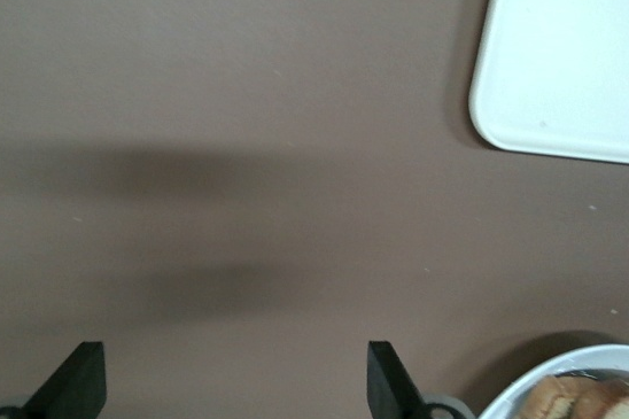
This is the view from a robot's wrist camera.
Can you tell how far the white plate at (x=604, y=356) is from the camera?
32.3cm
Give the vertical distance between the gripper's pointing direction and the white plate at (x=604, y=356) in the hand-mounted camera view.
down: 7.8cm
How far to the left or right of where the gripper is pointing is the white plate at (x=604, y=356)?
right: 25.8cm
